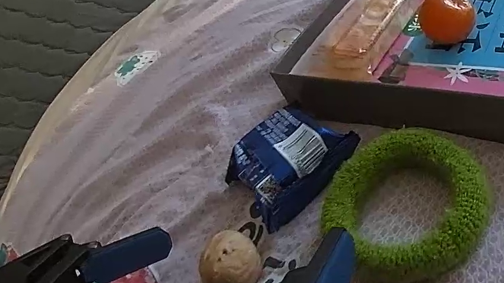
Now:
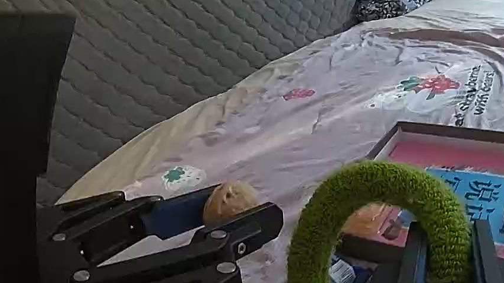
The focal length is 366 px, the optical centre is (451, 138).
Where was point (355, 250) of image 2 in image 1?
[331, 105]
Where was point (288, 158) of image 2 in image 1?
[259, 7]
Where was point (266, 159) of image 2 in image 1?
[231, 16]
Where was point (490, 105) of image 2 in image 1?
out of view
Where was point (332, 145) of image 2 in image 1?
out of view
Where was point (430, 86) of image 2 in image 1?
out of view
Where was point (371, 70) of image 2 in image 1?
out of view
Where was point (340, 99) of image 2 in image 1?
out of view
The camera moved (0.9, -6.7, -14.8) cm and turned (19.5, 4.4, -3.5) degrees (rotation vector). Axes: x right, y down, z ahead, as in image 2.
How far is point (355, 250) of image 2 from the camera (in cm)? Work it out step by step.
Same point in image 1: (331, 105)
Lens distortion: too large to triangulate
Estimated depth ≈ 34.7 cm
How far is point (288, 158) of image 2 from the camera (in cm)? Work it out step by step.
Same point in image 1: (259, 7)
Lens distortion: too large to triangulate
Estimated depth ≈ 50.3 cm
